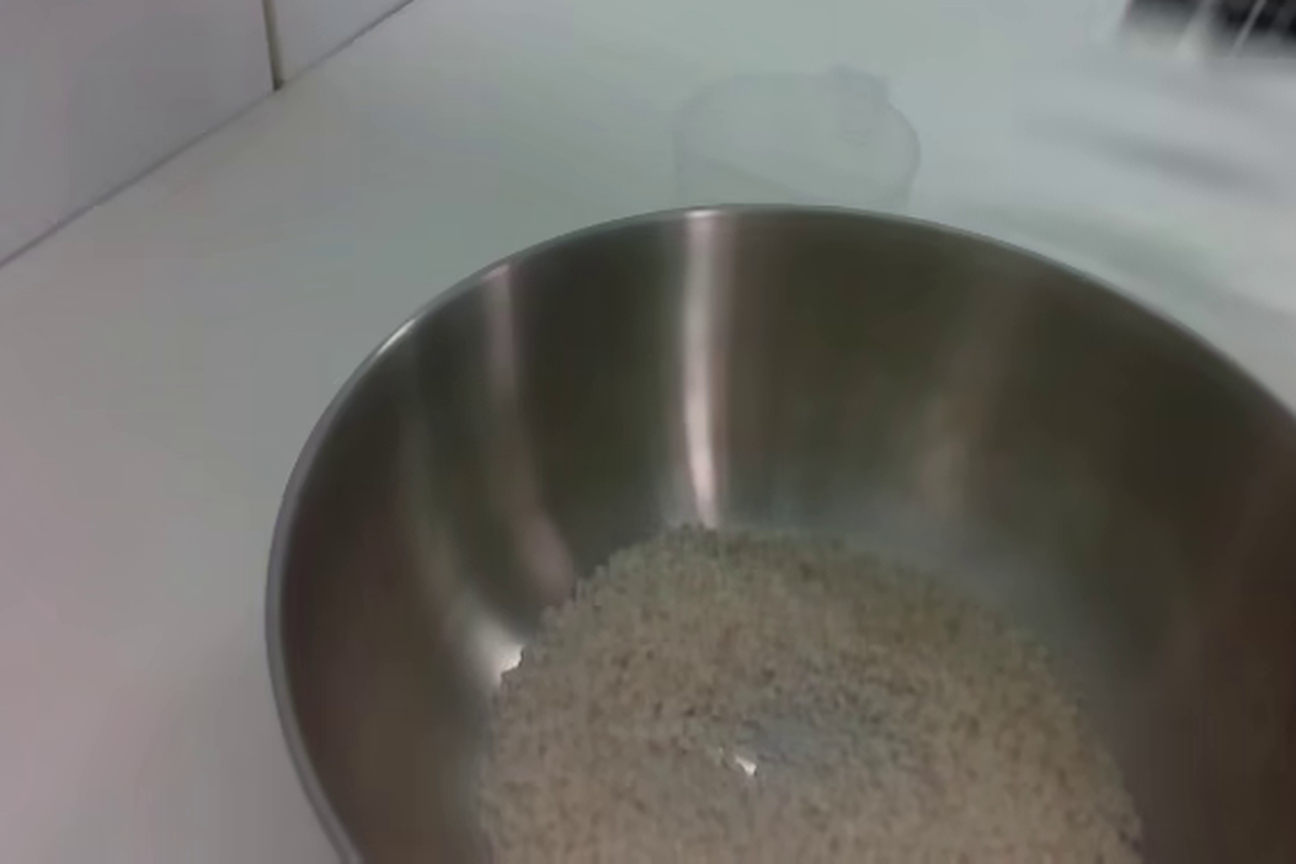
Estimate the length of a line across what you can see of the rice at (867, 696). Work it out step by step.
Actual span ~ 13.8 cm
Endpoints: (497, 696), (1070, 696)
Span in pixels = 1070 - 497 = 573 px
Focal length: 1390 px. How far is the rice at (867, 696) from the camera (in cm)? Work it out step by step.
Distance from the camera = focal length * actual span / span in pixels = 1390 * 13.8 / 573 = 33.5 cm
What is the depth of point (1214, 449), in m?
0.32
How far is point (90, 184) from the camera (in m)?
0.47
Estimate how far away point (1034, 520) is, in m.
0.36
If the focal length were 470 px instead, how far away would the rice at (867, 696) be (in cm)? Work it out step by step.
Distance from the camera = focal length * actual span / span in pixels = 470 * 13.8 / 573 = 11.3 cm
